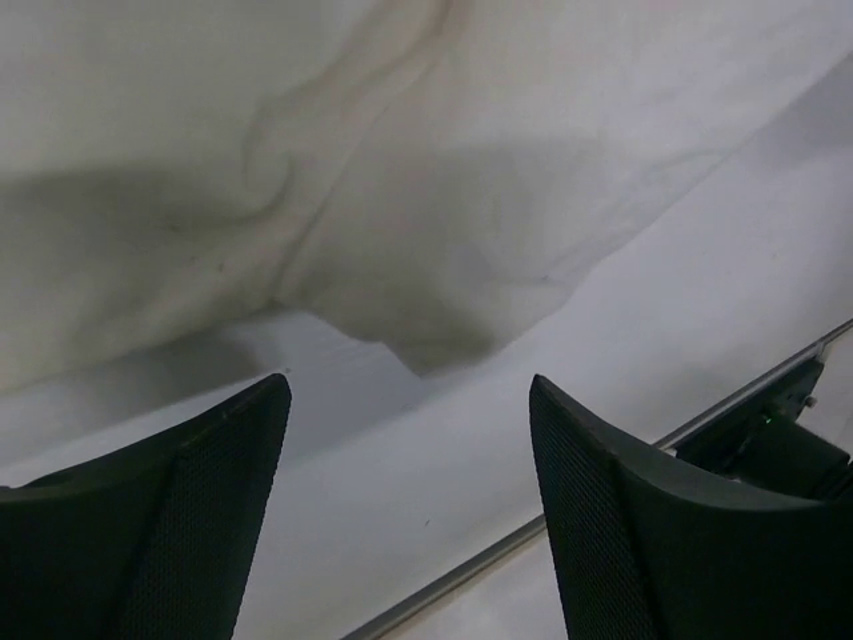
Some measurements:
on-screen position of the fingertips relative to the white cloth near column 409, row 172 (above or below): below
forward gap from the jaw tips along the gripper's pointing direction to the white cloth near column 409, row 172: 1.8 inches
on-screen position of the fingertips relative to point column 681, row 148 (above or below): below
